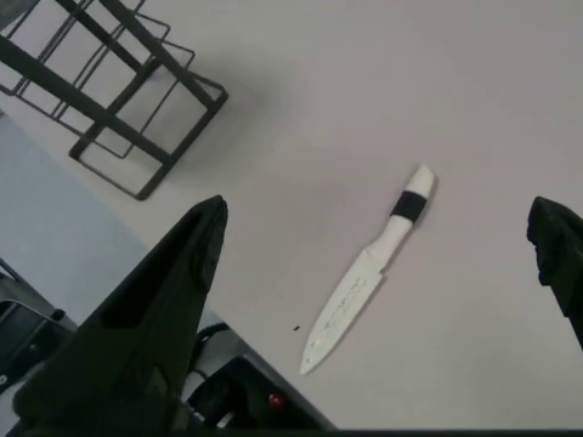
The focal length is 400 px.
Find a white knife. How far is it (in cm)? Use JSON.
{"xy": [361, 279], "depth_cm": 34.3}
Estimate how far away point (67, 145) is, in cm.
47.5
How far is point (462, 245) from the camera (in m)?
0.34
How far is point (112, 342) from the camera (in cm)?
7.0
